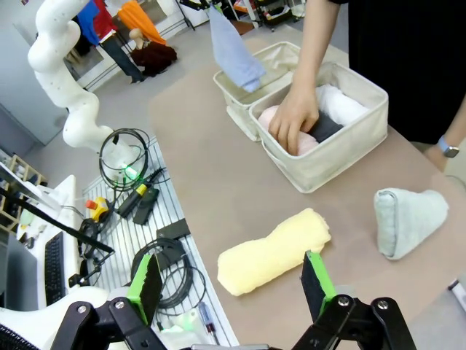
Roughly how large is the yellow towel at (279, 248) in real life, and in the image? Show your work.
Actual size ≈ 23.9 cm
Edges: (218, 281), (326, 224)
Size in the image = √((326 − 218)² + (281 − 224)²) = 122 px
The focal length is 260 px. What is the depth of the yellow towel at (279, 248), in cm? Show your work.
Depth = focal length × actual size ÷ size in the image = 260 × 23.9 ÷ 122 = 50.9 cm
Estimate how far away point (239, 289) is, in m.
0.488
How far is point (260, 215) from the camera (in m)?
0.622
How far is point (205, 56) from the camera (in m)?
3.007
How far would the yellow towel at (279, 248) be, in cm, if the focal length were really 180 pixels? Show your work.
Depth = focal length × actual size ÷ size in the image = 180 × 23.9 ÷ 122 = 35.3 cm
